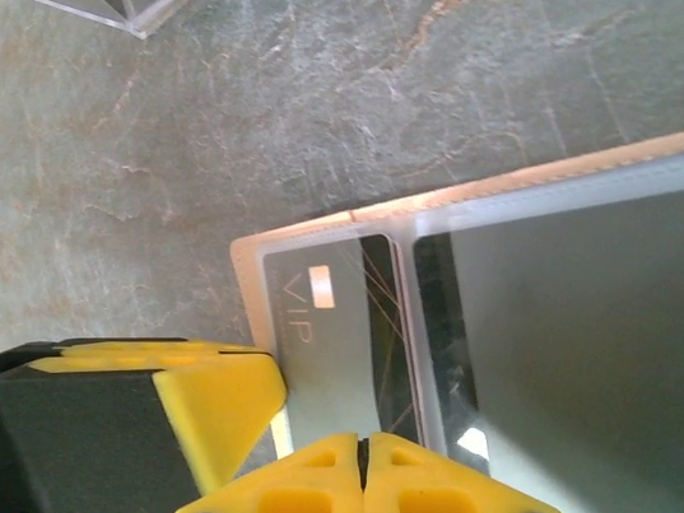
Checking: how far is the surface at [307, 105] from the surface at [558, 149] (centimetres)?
approx. 6.8 centimetres
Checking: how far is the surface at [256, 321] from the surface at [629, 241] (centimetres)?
approx. 11.7 centimetres
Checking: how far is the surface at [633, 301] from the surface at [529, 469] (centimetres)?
approx. 3.9 centimetres
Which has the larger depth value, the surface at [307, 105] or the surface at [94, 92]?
the surface at [94, 92]
